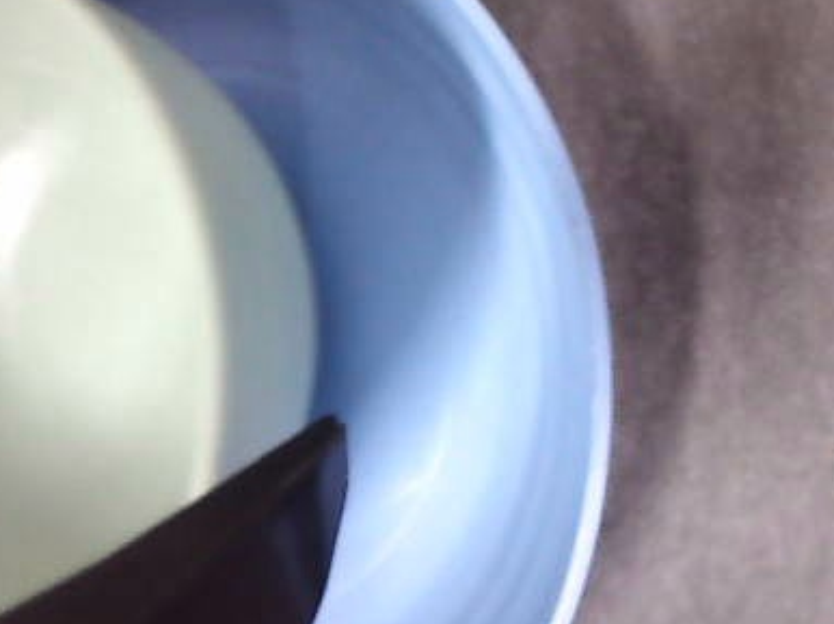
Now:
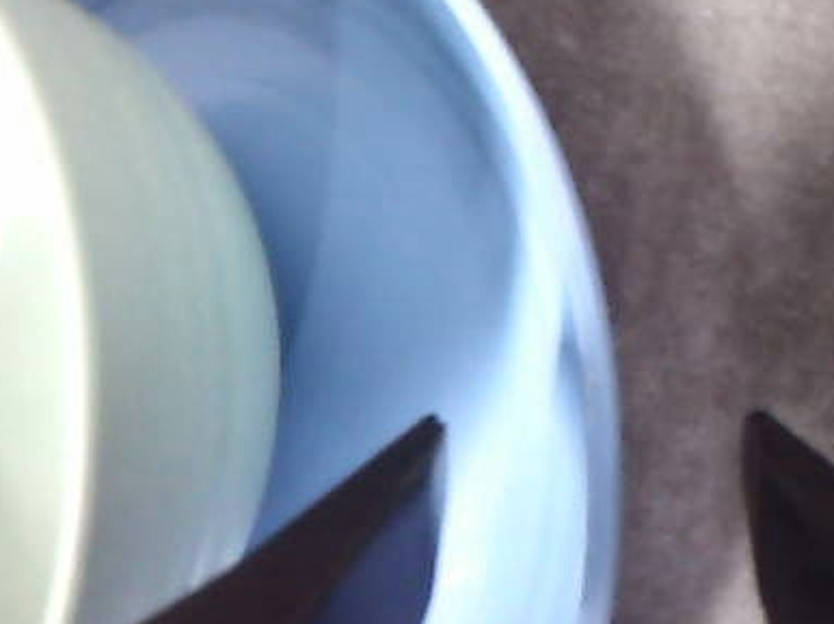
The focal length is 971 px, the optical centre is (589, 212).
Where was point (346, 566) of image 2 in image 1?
on the gripper
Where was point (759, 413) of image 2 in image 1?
on the gripper
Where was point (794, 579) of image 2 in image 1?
on the gripper
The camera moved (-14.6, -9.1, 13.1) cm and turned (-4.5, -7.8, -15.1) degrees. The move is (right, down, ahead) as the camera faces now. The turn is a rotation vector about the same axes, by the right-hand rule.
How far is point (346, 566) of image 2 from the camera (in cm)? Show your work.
Same point in image 1: it moves with the camera, so can't triangulate
Estimated depth ≈ 8.6 cm
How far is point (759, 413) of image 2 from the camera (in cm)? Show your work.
Same point in image 1: it moves with the camera, so can't triangulate
Estimated depth ≈ 12.0 cm
